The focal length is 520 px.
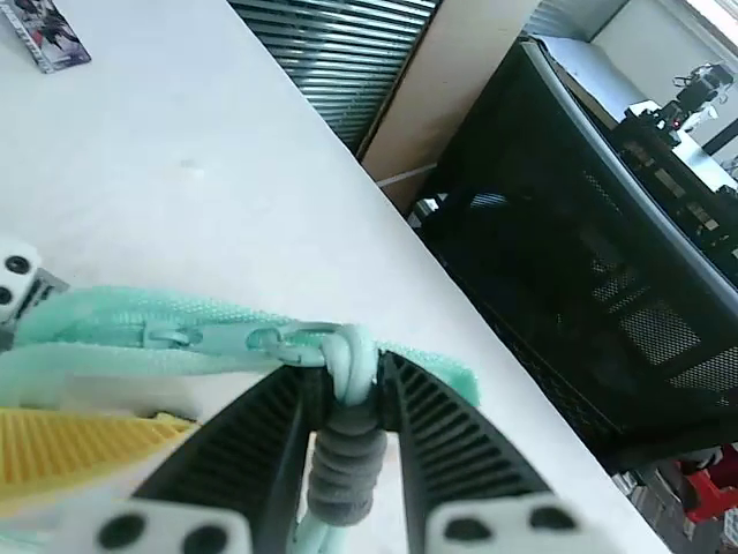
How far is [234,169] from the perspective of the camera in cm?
47.7

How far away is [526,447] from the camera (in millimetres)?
465

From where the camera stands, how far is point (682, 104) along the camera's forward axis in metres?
1.02

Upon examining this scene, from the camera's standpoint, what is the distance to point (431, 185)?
166.7 cm

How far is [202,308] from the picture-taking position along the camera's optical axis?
14.3 cm

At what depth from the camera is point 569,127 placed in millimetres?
507

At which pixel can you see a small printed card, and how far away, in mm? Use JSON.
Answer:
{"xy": [47, 29], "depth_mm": 436}

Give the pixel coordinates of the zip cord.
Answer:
(346,371)

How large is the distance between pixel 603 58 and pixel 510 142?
1.39 m

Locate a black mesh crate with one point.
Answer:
(600, 230)

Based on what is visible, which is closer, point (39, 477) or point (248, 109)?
point (39, 477)

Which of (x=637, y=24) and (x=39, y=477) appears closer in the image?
(x=39, y=477)

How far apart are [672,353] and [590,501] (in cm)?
18.6

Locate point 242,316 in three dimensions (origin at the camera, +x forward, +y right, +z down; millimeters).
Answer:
(142, -38, 11)

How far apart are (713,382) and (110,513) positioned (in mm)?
593

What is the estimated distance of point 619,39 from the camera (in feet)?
5.71

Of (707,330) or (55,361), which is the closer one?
(55,361)

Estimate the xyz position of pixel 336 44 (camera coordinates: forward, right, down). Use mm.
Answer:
(1019, -86, -455)

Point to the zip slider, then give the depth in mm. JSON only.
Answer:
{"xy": [266, 339], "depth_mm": 137}

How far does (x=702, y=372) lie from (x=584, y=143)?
26.3cm

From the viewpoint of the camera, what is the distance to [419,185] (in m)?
1.59
